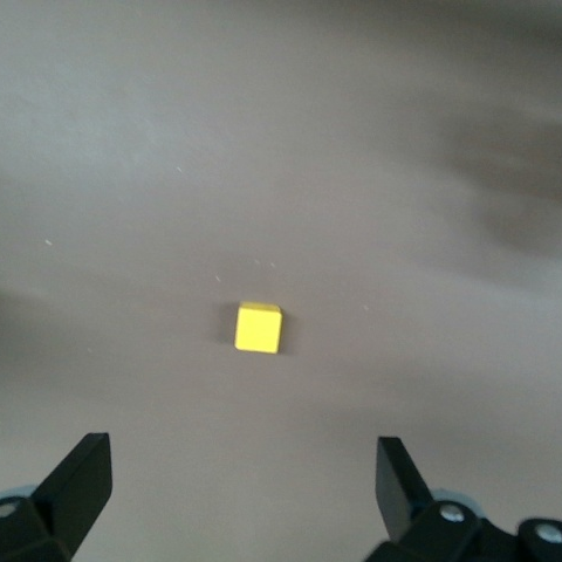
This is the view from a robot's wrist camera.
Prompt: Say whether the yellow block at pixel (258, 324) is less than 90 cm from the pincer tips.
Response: Yes.

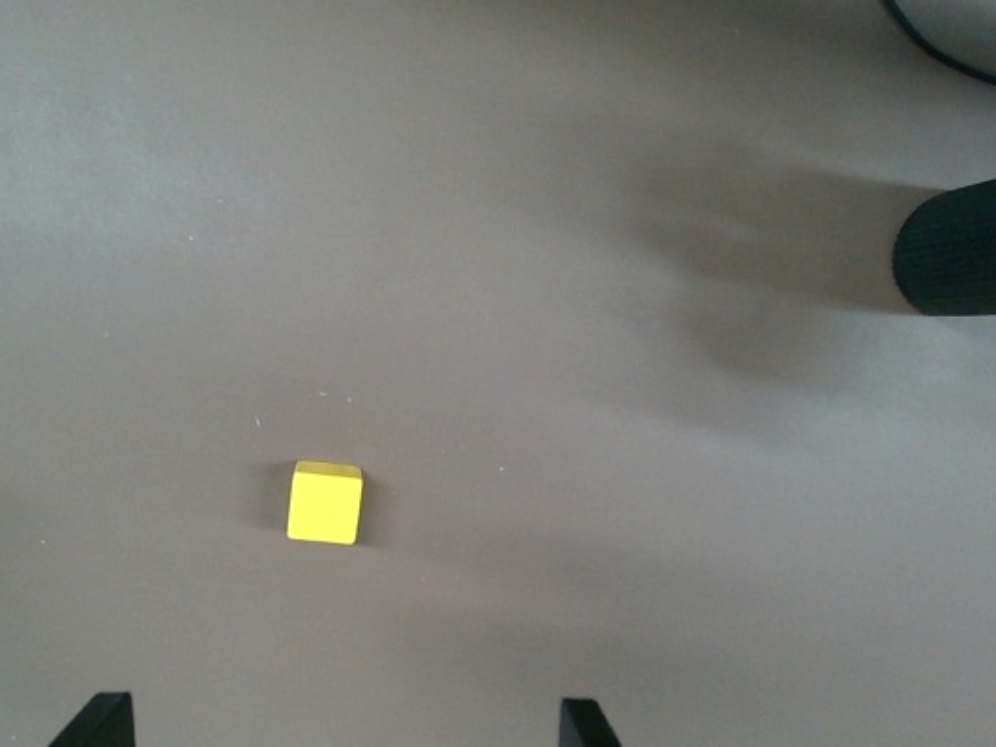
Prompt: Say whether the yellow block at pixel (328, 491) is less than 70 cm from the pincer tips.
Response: Yes.

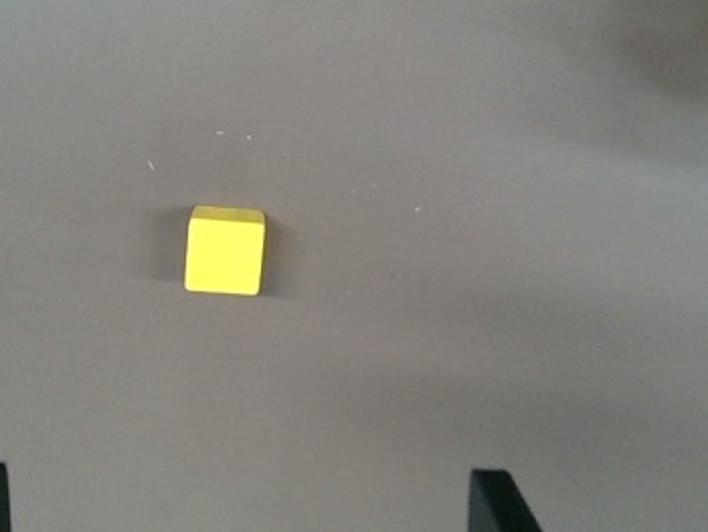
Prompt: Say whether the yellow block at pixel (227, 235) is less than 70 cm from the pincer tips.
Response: Yes.

